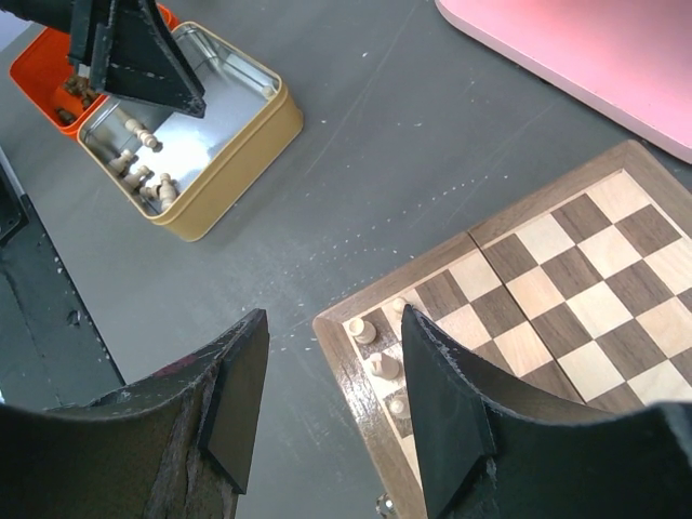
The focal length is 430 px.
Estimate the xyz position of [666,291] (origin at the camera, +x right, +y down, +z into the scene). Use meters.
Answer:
(0.214, 0.019, 0.279)

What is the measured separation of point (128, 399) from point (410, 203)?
33.0 cm

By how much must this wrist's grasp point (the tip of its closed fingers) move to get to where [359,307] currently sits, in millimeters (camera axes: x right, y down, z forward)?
(14, 15, 186)

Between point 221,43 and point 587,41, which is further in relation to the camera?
point 221,43

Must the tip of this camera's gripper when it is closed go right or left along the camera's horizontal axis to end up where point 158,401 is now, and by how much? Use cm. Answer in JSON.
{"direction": "left", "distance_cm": 2.9}

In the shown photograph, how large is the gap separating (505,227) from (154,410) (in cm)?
30.2

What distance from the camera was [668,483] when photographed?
3.4 centimetres

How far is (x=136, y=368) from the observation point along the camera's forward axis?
1.326 ft

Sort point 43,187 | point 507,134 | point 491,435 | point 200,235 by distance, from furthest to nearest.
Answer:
1. point 43,187
2. point 200,235
3. point 507,134
4. point 491,435

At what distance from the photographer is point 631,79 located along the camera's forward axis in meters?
0.331

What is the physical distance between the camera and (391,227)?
0.378 meters

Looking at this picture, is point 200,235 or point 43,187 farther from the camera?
point 43,187

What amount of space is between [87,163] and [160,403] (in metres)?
0.557

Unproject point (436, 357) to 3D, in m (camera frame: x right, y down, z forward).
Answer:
(0.021, 0.022, 0.100)

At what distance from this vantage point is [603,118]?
1.167 feet

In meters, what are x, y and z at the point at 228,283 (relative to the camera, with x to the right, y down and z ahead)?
(-0.112, 0.020, 0.407)

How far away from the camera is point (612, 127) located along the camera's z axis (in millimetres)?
351

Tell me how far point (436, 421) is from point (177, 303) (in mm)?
369

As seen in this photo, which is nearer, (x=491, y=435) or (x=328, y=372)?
(x=491, y=435)

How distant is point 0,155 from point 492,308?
0.664 metres

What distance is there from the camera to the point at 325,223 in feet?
1.306

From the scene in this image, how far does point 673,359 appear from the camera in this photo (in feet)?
0.869

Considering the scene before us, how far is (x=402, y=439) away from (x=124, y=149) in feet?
1.457

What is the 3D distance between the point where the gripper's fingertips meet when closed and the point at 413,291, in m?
0.186

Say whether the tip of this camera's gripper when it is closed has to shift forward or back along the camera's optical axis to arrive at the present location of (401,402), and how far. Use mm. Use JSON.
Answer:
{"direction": "forward", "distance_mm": 128}

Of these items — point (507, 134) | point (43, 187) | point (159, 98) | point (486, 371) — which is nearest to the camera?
point (486, 371)

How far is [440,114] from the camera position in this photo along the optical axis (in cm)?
40.2
